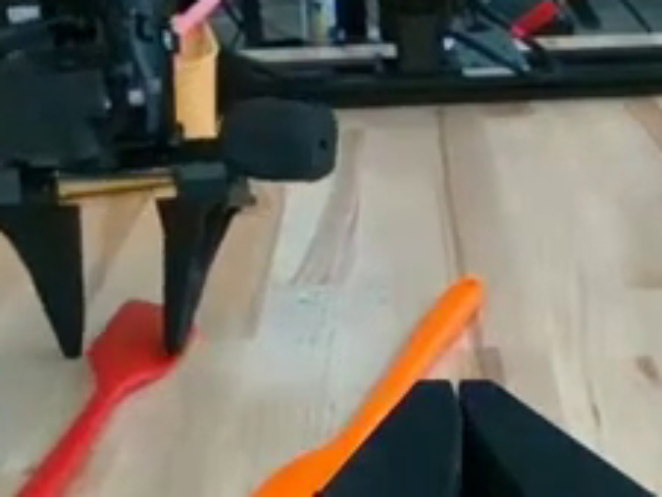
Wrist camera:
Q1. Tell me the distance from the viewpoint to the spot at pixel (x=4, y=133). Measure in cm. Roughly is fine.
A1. 36

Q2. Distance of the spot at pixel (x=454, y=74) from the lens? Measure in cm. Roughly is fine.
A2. 74

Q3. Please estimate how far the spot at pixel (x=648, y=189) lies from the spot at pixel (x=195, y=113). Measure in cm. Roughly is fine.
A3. 28

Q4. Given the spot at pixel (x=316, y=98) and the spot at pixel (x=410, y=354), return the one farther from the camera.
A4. spot at pixel (x=316, y=98)

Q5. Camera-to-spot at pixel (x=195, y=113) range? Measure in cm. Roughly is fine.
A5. 61

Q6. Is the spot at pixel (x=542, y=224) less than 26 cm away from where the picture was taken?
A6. No

